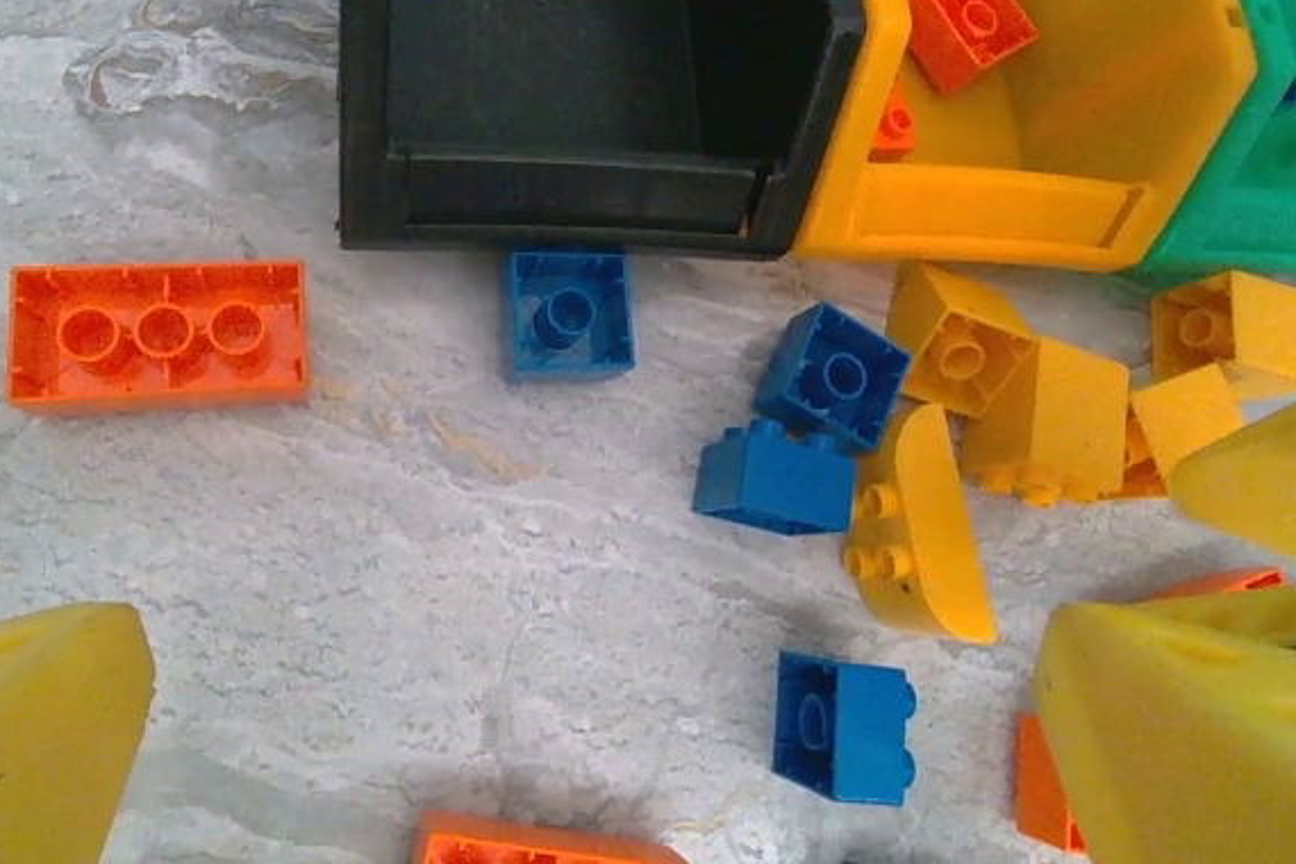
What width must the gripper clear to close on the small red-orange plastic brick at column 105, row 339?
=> around 3.3 centimeters
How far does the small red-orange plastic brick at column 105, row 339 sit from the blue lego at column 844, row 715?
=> around 19.8 centimeters
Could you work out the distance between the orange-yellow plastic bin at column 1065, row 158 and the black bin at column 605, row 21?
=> around 15.8 centimeters
